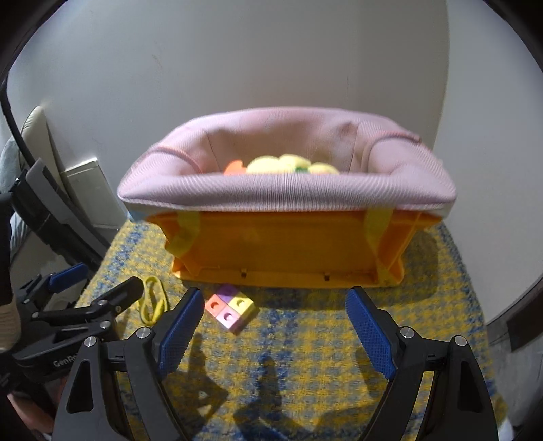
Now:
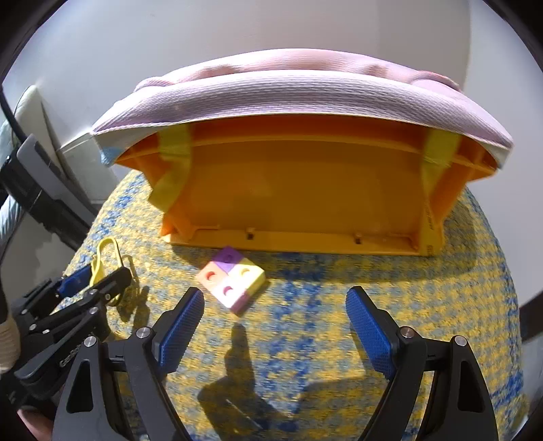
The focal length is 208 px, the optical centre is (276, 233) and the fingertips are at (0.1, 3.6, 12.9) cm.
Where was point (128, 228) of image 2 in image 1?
[141, 262]
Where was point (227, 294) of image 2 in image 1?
[227, 318]
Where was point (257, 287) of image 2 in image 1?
[249, 314]
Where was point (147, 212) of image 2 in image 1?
[157, 250]
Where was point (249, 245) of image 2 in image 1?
[243, 281]
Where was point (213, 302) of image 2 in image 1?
[216, 324]
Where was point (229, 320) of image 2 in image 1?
[228, 338]
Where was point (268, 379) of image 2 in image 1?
[258, 380]
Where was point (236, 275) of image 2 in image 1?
[234, 304]
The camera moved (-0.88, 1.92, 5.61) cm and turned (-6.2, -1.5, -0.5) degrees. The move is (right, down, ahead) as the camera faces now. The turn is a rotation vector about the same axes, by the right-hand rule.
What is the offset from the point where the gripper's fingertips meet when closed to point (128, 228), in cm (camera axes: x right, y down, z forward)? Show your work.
Same point in image 1: (141, 262)
Lens distortion: too large to triangulate
Estimated depth ≈ 20.7 cm
Right of the camera ≈ -18.1 cm
Down from the camera ≈ -0.6 cm
From the fingertips = (right, down, depth) - fingertips = (-18.1, -0.6, 20.7) - (0.1, 3.6, 12.9) = (-18.2, -4.2, 7.8) cm
Between the fingers? no
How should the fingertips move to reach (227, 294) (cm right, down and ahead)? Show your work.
Same point in image 1: (227, 318)
Lens distortion: small
With the camera's turn undone = (227, 318) rotated by (6.2, 1.5, 0.5) degrees = (234, 292)
Disparity in x = 234 - 227 = 7 px, too small to triangulate
Estimated depth ≈ 14.6 cm
Right of the camera ≈ -3.6 cm
Down from the camera ≈ 4.5 cm
From the fingertips = (right, down, depth) - fingertips = (-3.6, 4.5, 14.6) - (0.1, 3.6, 12.9) = (-3.7, 0.9, 1.7) cm
Between the fingers? maybe
